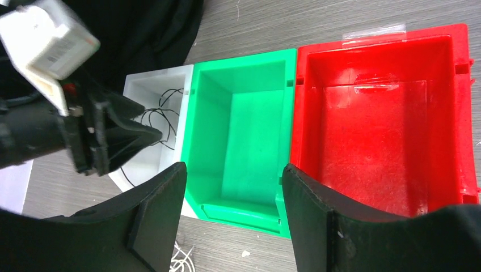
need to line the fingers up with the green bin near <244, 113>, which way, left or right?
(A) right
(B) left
(A)
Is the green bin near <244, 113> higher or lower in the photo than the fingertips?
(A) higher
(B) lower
(A)
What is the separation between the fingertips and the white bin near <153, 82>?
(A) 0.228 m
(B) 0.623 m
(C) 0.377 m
(A)
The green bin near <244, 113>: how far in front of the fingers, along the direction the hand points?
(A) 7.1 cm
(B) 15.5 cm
(B)
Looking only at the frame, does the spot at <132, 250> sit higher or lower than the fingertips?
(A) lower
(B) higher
(A)
